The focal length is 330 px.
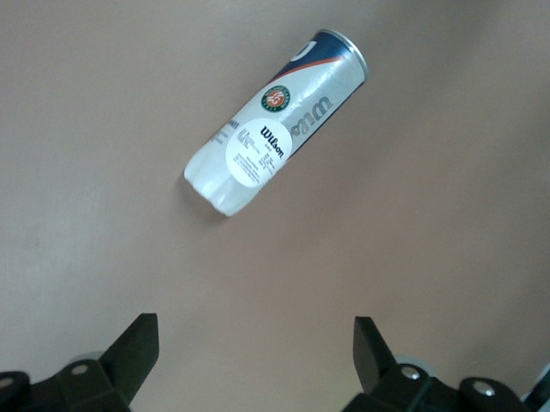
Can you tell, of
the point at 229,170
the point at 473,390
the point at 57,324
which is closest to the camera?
the point at 473,390

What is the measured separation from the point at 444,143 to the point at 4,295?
1.893 ft

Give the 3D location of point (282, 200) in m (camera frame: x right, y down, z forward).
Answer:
(0.006, -0.012, 0.422)

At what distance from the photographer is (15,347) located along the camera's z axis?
14.52 inches

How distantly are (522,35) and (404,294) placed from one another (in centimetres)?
41.3

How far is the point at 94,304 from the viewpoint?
383 millimetres

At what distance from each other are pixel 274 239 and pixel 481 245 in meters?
0.35

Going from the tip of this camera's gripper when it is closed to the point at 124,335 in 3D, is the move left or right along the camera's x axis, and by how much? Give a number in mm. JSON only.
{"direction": "left", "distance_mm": 49}

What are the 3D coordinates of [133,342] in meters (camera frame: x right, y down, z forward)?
(-0.054, 0.050, 0.125)

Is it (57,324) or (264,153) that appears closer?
(264,153)

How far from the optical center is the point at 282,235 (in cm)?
43.3

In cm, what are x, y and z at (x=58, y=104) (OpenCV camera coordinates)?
(-22.0, -10.6, 33.1)

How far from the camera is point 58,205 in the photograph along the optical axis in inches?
13.81

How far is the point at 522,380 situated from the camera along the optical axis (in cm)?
64.9

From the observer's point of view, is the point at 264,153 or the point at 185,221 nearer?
the point at 264,153

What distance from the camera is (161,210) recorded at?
1.255 feet

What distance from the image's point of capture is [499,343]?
605mm

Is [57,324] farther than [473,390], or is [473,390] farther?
[57,324]

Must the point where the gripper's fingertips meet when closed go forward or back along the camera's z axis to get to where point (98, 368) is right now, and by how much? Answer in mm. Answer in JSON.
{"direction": "back", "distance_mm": 59}

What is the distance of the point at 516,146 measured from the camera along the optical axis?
514mm

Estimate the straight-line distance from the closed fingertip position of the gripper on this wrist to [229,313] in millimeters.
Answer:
286

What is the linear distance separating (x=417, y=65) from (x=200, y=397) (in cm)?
53.2

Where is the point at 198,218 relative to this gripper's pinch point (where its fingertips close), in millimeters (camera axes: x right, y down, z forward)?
(-83, -52, 233)

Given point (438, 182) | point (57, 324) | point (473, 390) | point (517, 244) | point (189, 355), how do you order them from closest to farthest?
point (473, 390) < point (57, 324) < point (189, 355) < point (438, 182) < point (517, 244)

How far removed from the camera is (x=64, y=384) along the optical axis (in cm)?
9.8

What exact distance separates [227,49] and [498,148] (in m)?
0.42

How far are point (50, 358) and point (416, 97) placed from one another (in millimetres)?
557
